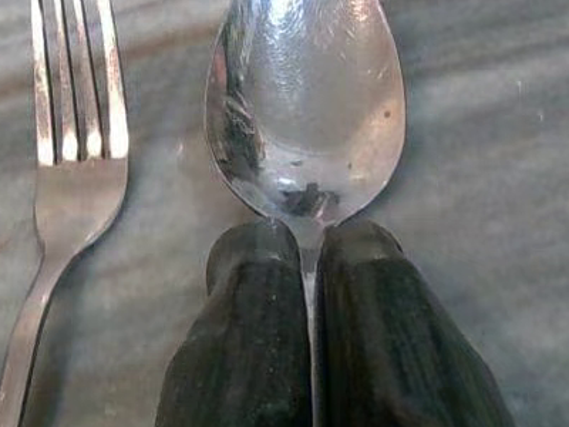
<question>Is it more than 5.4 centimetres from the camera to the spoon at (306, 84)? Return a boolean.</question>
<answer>True</answer>
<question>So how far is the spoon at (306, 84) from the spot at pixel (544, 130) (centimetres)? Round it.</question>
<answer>4</answer>
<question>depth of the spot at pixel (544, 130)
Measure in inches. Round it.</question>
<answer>4</answer>
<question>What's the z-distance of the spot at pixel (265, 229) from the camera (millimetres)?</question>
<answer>103</answer>
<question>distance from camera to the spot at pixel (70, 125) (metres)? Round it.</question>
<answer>0.12</answer>
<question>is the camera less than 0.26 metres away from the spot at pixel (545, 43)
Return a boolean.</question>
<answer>True</answer>
